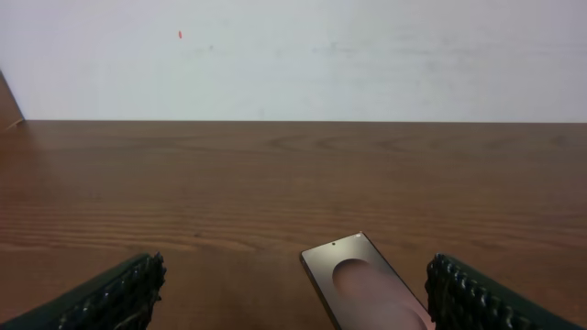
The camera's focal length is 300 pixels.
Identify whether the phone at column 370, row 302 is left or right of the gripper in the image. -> Right
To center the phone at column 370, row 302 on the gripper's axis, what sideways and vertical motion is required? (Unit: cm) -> 6.5 centimeters right, 14.8 centimeters down
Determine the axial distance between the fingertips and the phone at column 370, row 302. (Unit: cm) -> Approximately 10.9 centimeters
